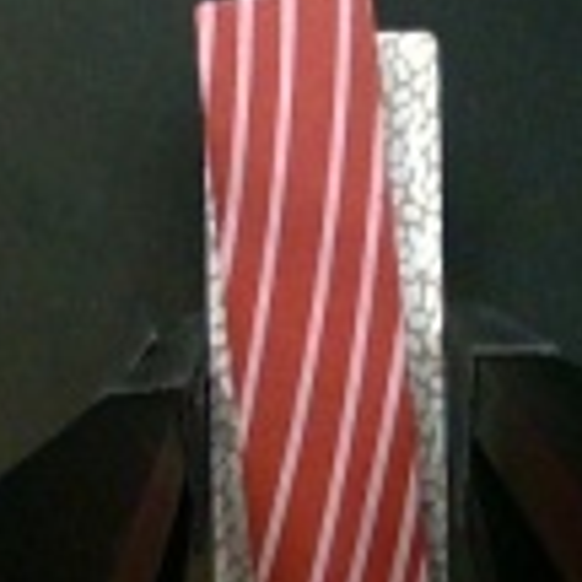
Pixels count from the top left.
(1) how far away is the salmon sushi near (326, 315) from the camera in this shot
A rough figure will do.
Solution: 12cm
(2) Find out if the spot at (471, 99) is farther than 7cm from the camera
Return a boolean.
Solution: true
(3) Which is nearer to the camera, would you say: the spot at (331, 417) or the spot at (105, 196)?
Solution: the spot at (331, 417)
